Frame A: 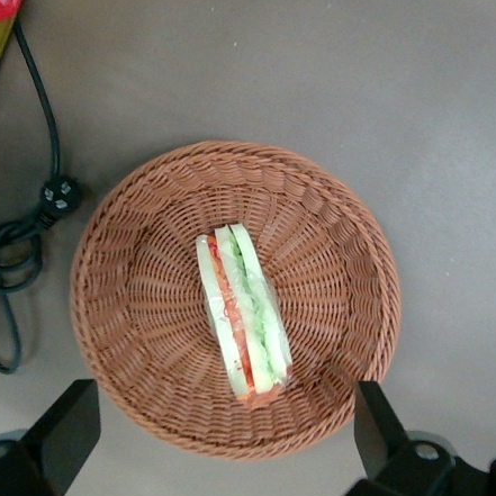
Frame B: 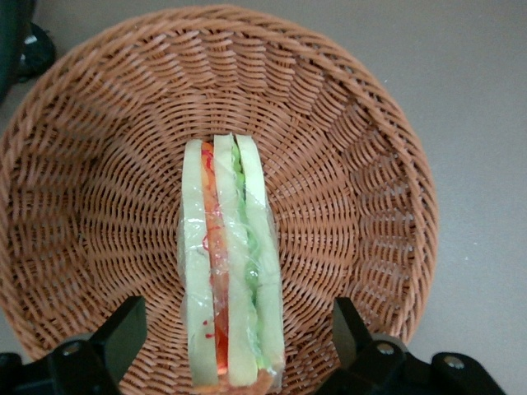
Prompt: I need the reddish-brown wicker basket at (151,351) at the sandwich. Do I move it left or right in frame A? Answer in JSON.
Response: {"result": "right"}

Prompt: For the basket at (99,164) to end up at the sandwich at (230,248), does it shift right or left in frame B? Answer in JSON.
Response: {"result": "right"}

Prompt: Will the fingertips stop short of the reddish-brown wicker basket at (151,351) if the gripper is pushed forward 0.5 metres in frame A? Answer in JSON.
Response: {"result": false}

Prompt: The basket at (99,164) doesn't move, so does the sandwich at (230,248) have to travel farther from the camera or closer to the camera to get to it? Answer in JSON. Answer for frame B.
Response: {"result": "farther"}

